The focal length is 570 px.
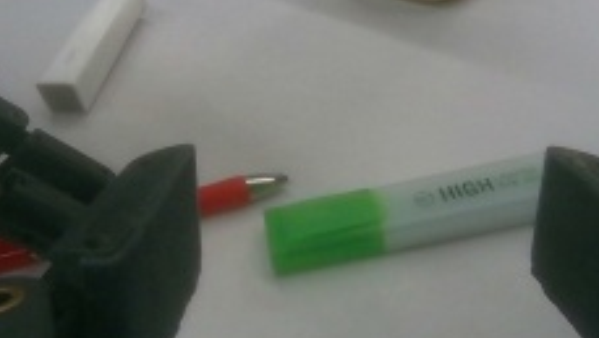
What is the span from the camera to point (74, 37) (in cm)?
28.6

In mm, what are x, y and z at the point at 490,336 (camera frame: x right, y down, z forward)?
(59, 52, 176)

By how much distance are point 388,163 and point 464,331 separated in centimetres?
7.7

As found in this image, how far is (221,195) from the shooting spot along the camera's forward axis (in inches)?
8.56

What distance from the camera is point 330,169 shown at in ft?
0.764

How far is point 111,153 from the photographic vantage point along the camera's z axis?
0.832 feet

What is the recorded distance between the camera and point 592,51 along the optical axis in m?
0.269

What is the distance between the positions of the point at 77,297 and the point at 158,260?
0.013 meters

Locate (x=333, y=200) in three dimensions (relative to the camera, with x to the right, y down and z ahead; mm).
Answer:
(12, 11, 201)

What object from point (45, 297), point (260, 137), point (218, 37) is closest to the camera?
point (45, 297)

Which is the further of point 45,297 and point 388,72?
point 388,72

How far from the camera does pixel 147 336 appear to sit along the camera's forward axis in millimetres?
75

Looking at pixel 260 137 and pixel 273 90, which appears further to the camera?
pixel 273 90

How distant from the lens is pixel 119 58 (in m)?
0.306

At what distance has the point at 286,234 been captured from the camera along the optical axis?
0.637 ft

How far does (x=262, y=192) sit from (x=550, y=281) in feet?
0.470

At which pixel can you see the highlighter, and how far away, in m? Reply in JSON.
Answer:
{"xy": [417, 210], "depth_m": 0.194}

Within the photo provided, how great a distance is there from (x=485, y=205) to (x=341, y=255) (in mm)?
52
